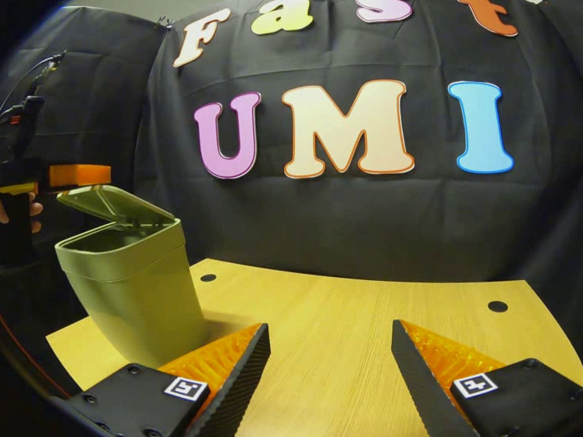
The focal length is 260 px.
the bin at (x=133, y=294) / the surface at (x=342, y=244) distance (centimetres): 58
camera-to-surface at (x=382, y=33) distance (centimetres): 54
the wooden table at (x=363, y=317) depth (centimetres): 53
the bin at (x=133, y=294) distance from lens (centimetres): 29
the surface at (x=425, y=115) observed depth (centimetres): 55
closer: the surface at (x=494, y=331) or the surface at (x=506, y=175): surface at (x=494, y=331)
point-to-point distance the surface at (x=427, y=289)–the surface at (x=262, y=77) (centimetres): 93
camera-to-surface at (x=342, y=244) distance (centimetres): 72
